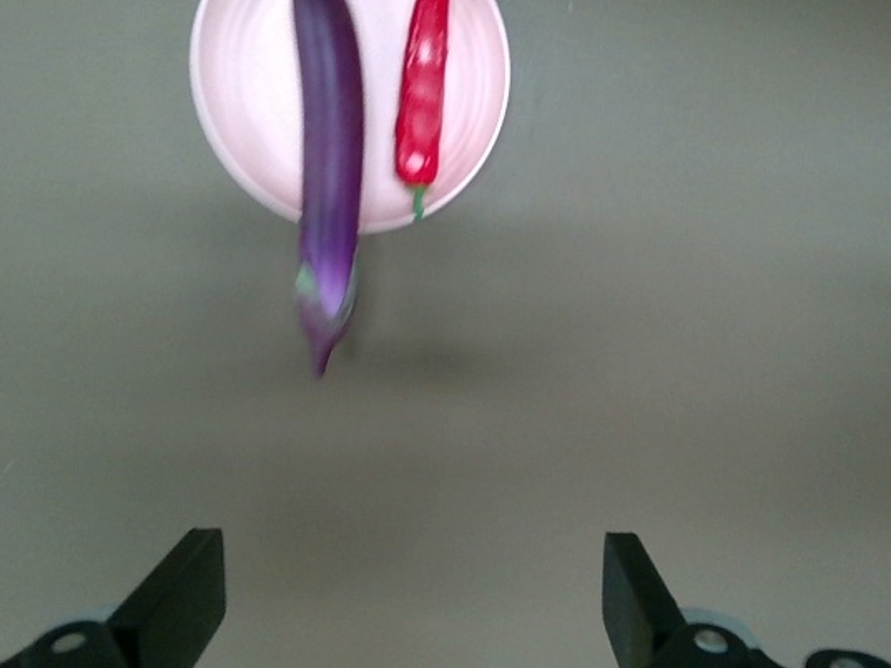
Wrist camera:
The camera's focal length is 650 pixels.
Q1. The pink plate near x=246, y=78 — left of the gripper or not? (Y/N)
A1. Y.

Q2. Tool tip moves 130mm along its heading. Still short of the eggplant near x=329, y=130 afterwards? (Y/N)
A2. Y.

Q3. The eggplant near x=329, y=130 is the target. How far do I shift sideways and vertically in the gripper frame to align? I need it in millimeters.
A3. Go 67mm left and 145mm up.

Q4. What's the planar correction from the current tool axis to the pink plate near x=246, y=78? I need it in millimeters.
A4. Move the gripper 126mm left and 183mm up.

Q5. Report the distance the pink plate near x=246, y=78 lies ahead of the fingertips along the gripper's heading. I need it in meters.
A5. Roughly 0.266m ahead of the tips.

